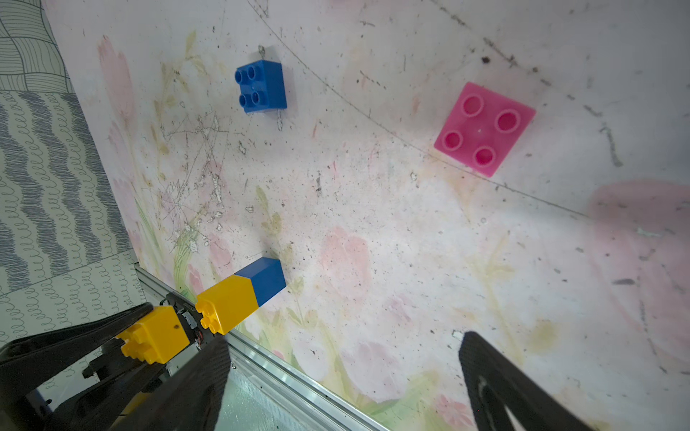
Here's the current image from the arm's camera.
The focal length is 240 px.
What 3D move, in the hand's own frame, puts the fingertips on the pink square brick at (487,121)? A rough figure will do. Right 7 centimetres, then up 7 centimetres, then forward 6 centimetres.
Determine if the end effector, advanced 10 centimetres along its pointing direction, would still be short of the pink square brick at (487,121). No.
